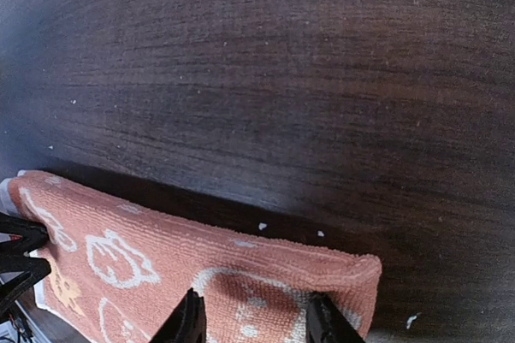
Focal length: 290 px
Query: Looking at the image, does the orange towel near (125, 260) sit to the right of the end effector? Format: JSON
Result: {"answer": false}
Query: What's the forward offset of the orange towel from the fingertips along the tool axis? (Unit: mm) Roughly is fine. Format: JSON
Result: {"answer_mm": 29}
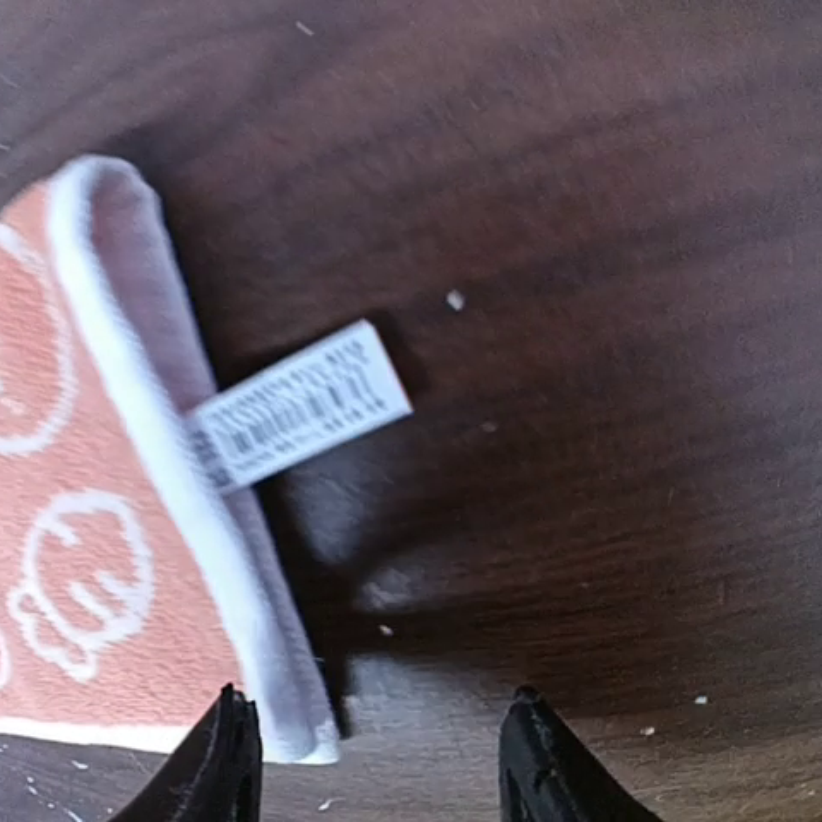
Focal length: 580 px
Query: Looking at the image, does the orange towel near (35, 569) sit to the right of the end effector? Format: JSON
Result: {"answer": false}
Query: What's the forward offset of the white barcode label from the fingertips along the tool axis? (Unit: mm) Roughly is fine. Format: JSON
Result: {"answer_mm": 23}
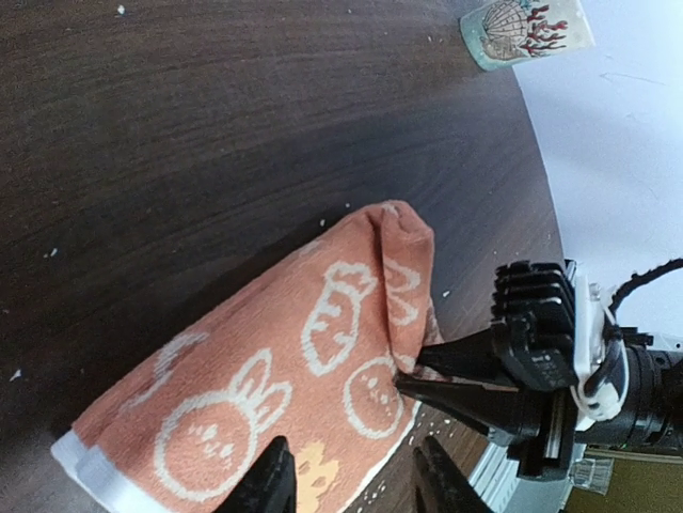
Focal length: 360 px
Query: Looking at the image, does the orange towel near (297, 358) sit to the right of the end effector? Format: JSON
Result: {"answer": false}
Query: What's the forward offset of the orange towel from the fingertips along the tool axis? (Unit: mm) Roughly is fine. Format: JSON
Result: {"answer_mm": 61}
